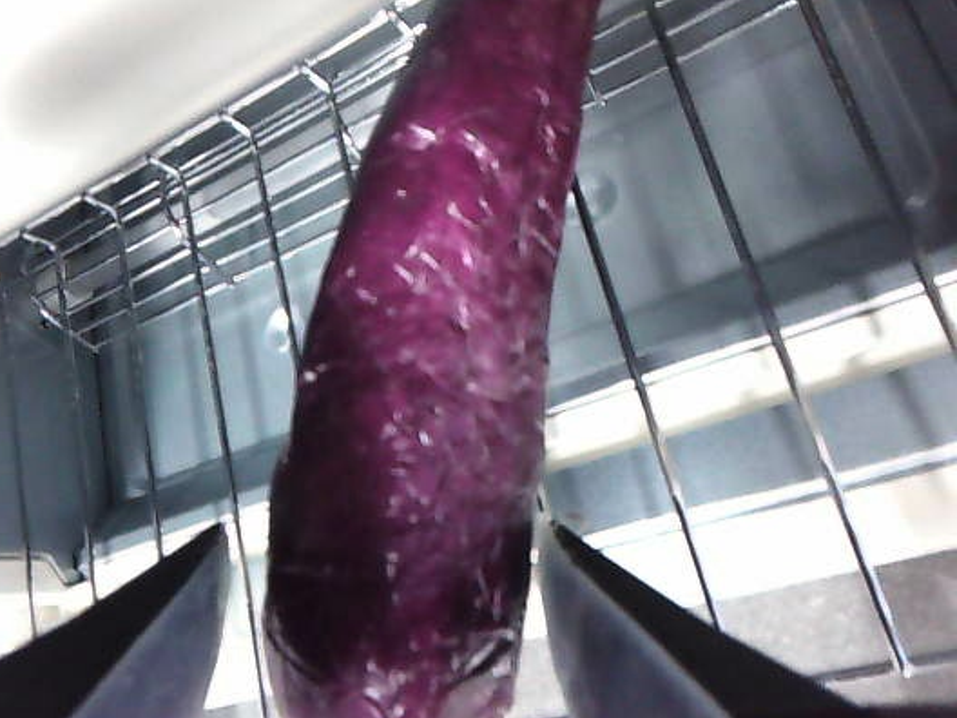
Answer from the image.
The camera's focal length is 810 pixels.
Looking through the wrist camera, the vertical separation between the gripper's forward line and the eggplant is 3cm up.
